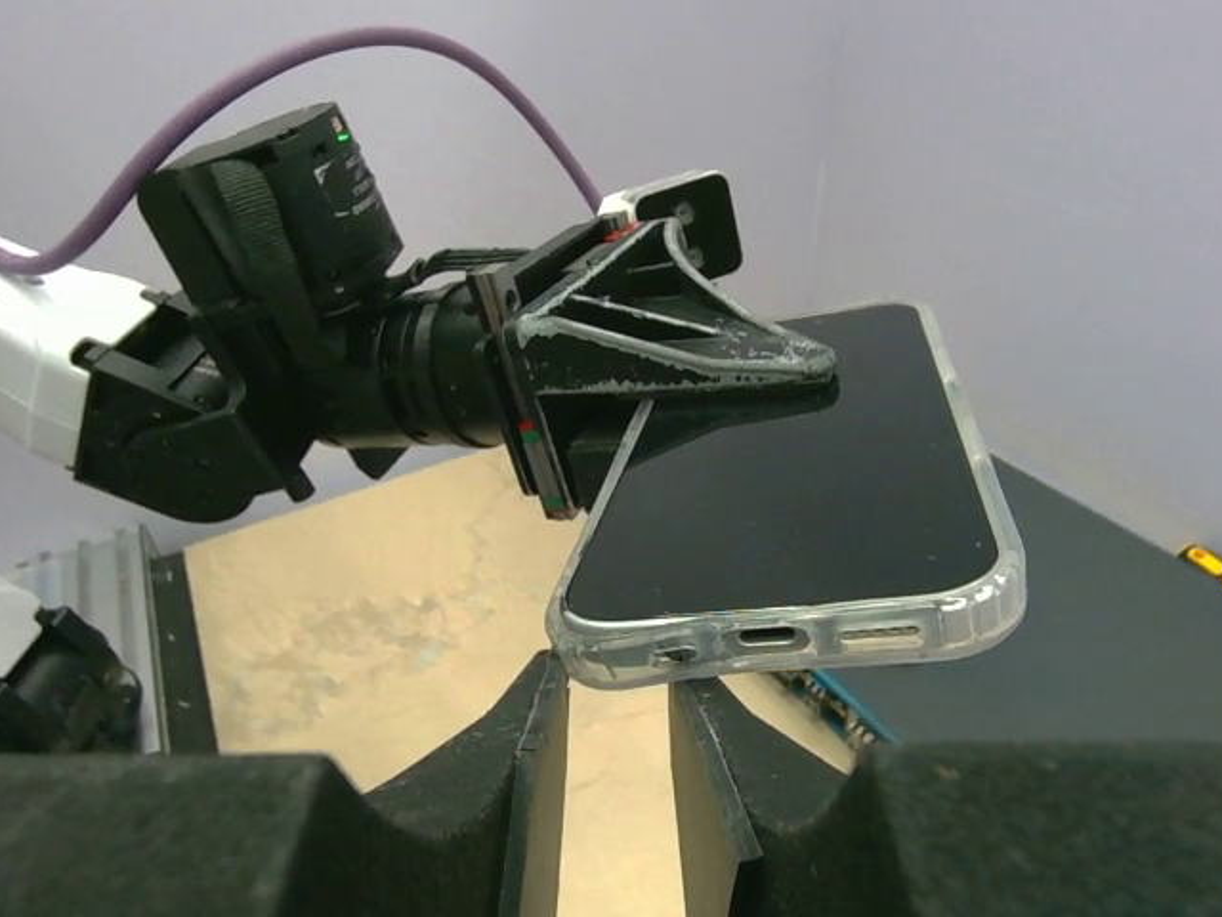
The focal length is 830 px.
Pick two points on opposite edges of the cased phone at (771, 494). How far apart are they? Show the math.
Physical span: about 7.6 cm
Endpoints: (590, 510), (993, 475)
Apparent span = sqrt((993 - 590)^2 + (510 - 475)^2) = 405 px
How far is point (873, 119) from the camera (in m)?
0.81
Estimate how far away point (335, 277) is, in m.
0.27
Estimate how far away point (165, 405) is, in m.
0.29
